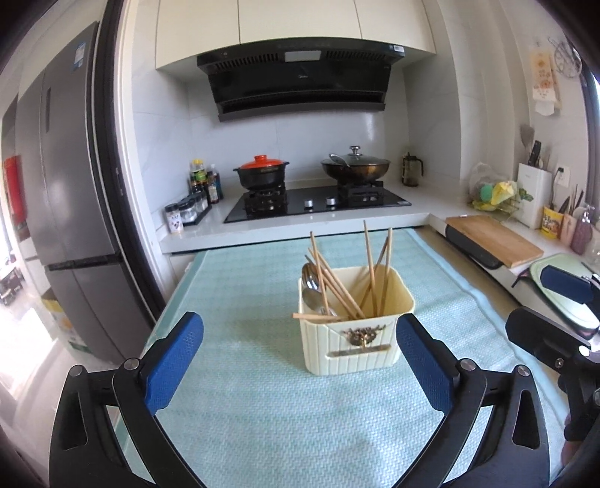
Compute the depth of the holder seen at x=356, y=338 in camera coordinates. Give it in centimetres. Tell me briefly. The holder seen at x=356, y=338 has a depth from the camera of 28.9 cm.
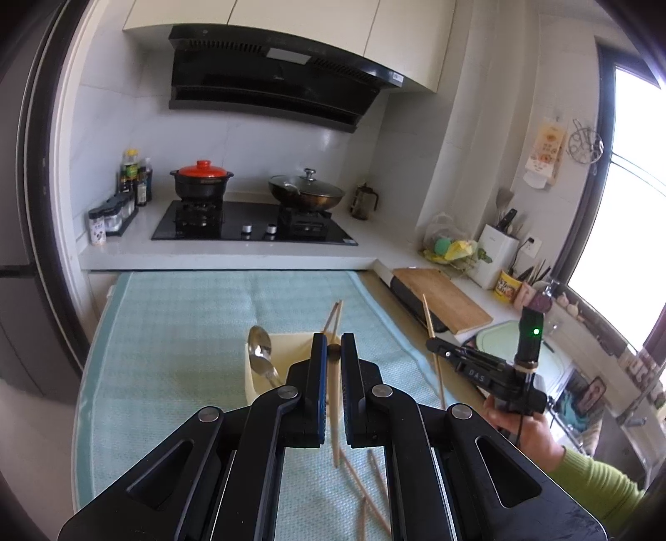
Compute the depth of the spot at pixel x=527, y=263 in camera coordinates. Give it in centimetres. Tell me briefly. The spot at pixel x=527, y=263 has a depth from the camera of 87.4 cm.
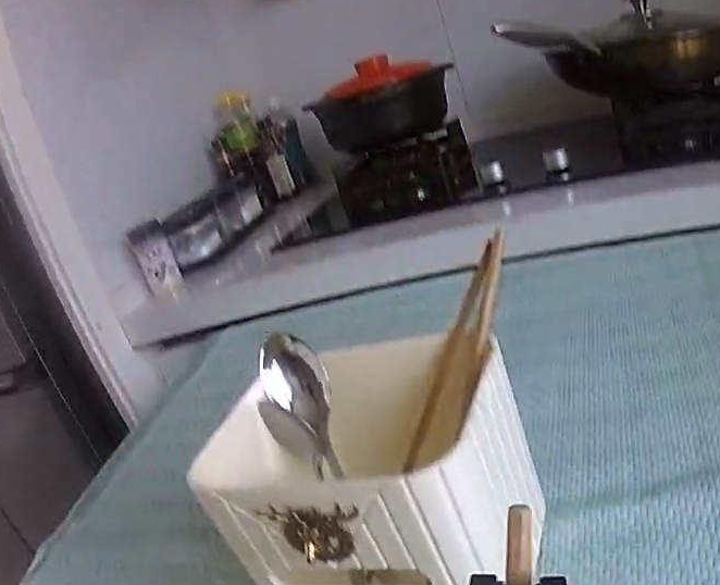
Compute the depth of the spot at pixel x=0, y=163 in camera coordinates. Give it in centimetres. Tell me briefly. The spot at pixel x=0, y=163 has a depth from the camera of 87.6 cm.
